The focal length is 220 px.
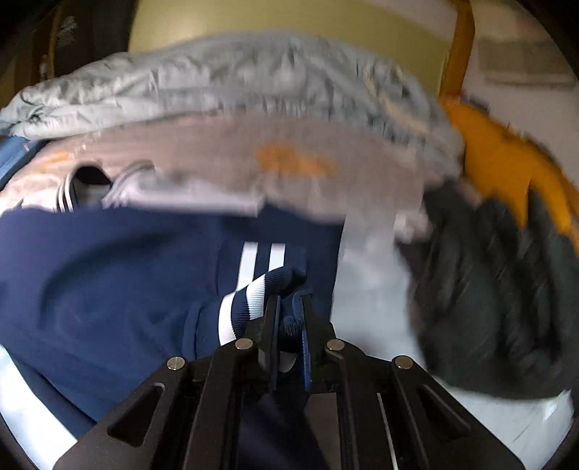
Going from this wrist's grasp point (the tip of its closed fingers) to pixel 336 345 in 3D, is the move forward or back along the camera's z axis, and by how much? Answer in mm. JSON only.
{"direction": "back", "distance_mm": 55}

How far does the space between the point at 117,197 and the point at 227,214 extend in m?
0.126

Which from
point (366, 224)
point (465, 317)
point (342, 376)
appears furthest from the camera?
point (366, 224)

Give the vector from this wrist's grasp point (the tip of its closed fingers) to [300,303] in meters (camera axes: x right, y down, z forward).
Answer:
(0.004, -0.008, -0.025)

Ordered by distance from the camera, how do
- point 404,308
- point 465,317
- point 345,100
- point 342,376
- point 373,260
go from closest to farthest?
1. point 342,376
2. point 465,317
3. point 404,308
4. point 373,260
5. point 345,100

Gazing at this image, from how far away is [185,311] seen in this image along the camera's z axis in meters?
0.125

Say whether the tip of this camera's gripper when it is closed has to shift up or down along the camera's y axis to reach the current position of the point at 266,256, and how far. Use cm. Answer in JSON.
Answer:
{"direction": "up", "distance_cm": 2.8}

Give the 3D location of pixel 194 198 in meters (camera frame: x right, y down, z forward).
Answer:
(-0.092, -0.044, 0.198)

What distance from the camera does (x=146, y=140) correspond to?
0.354m

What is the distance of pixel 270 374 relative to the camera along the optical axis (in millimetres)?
64

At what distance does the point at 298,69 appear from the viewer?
49.4 centimetres

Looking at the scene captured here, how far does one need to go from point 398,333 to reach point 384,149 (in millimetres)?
448

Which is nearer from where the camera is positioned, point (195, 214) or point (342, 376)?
point (342, 376)

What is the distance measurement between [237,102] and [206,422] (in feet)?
2.022

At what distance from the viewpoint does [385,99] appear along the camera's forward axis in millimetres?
502

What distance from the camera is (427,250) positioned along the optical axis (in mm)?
175

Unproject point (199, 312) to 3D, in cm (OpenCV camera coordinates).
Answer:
(-5.3, 4.1, 11.9)

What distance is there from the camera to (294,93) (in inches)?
20.21

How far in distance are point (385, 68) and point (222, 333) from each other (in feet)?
2.336

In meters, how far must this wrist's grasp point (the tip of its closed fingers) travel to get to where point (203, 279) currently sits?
0.063

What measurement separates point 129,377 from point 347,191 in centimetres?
31.1

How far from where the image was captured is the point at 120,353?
10.3cm

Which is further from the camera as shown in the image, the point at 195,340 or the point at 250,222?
the point at 250,222

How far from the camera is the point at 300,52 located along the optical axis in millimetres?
498

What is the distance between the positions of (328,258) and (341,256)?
2.5cm

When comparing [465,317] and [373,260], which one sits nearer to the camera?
[465,317]

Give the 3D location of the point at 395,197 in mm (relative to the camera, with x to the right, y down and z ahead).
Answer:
(160, -71, 305)
